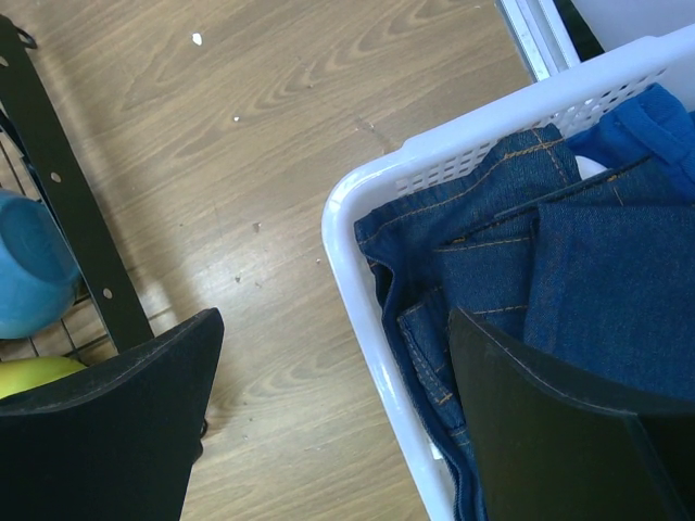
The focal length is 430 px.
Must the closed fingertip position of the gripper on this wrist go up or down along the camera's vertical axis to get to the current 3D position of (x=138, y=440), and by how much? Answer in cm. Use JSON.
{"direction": "down", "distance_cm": 1.8}

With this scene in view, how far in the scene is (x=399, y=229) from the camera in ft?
0.917

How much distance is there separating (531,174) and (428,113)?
5.09 inches

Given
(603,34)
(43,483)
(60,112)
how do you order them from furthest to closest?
1. (60,112)
2. (603,34)
3. (43,483)

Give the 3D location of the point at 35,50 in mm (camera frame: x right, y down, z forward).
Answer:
(-275, -186, 368)

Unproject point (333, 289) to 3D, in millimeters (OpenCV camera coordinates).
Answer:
(-14, 22, 352)

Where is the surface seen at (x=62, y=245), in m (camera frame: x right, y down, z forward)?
(-0.223, -0.013, 0.326)

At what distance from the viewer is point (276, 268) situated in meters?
0.357

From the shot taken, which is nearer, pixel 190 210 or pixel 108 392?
pixel 108 392

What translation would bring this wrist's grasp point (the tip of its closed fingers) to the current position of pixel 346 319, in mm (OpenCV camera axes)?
(3, 27, 204)

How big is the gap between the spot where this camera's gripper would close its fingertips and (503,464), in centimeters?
7.2

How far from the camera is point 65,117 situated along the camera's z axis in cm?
36.9

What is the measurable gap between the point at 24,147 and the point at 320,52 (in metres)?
0.229

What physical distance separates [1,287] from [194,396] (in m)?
0.241

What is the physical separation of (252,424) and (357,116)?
0.275 metres

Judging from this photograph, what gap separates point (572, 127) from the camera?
0.264 m

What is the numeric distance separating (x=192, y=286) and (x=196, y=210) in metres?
0.065

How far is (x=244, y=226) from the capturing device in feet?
1.172

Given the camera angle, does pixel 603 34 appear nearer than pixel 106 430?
No

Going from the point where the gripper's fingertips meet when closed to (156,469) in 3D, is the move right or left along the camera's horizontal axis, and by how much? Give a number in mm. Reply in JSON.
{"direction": "left", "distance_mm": 39}

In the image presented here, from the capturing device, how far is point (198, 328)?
0.126 metres

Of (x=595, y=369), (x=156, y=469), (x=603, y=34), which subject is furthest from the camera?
(x=603, y=34)

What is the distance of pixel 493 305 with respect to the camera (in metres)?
0.238

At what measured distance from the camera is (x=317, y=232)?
1.150ft

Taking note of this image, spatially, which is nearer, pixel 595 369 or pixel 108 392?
pixel 108 392

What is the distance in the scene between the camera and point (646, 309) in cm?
22.0

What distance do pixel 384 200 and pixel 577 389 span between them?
0.659 ft
